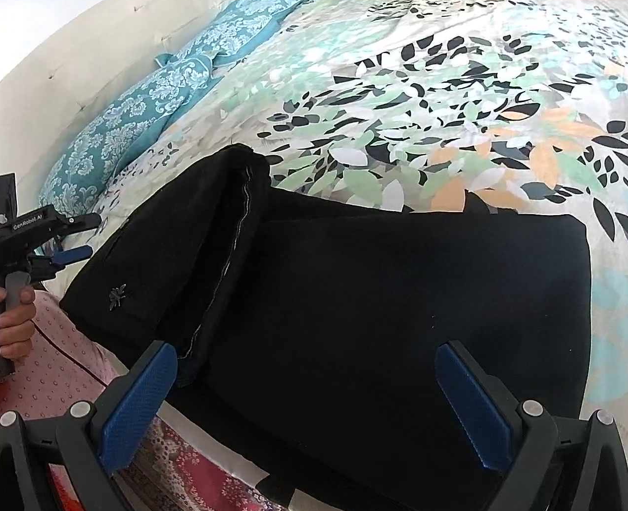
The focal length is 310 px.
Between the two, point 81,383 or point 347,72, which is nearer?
point 81,383

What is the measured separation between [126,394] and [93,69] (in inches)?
44.89

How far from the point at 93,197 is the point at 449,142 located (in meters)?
0.794

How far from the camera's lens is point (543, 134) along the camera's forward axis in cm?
20.3

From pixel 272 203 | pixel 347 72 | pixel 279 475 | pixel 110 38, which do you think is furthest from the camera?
pixel 110 38

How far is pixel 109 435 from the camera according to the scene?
5.3cm

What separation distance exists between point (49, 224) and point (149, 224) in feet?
0.406

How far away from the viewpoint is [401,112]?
1.020 ft

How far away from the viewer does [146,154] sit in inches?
24.53

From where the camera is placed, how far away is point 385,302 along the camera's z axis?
0.178 m

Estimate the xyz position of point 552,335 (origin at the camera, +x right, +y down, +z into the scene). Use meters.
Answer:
(0.127, 0.042, 0.121)

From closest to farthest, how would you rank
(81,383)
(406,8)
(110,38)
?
(81,383)
(406,8)
(110,38)

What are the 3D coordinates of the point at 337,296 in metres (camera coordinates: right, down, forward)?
(0.015, 0.026, 0.194)

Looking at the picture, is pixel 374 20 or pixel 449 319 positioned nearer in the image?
pixel 449 319

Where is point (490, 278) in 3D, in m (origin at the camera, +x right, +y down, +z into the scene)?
(0.100, 0.013, 0.153)

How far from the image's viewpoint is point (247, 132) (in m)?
0.444

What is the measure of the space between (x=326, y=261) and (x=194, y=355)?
0.110 metres

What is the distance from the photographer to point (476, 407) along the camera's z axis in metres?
0.074

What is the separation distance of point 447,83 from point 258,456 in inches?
16.42

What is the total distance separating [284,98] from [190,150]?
0.651 ft

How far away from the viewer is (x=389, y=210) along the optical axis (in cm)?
23.0

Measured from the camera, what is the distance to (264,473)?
15.7 centimetres
